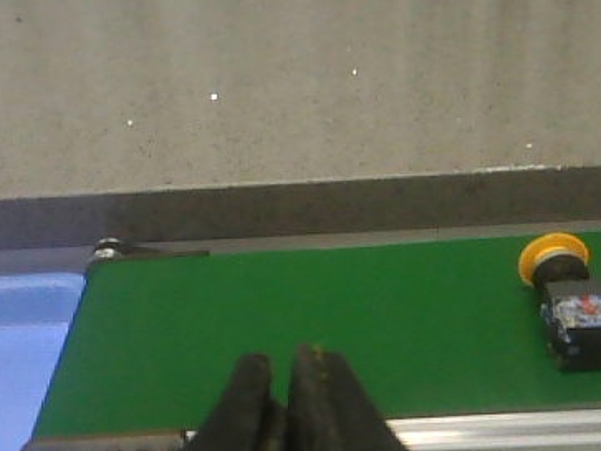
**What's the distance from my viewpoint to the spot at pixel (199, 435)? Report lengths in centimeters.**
9.0 cm

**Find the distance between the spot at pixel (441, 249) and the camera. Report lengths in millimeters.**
503 mm

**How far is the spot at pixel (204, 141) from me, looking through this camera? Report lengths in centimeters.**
60.3 cm

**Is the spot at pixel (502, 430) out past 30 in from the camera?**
no

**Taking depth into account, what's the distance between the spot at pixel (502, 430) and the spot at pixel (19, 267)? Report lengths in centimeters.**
35.4 cm

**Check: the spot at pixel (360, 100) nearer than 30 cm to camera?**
no

